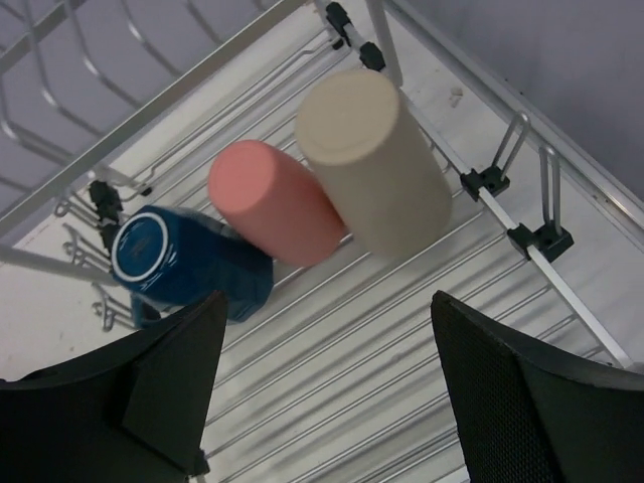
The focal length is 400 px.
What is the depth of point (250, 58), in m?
0.496
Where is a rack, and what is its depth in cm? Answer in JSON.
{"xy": [329, 389], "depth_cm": 34.5}
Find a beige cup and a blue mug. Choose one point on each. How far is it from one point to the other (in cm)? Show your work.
Beige cup: at (365, 148), depth ~ 20.0 cm
Blue mug: at (175, 256), depth ~ 25.1 cm
Offset in the image plane ~ 12.9 cm
Depth offset = 25.1 - 20.0 = 5.1 cm
Straight-line distance = sqrt(offset in the image plane**2 + depth offset**2) = sqrt(12.9**2 + 5.1**2) = 13.9 cm
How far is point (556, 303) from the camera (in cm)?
30.2
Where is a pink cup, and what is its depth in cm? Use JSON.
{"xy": [267, 195], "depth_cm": 24.6}
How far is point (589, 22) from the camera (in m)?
0.277
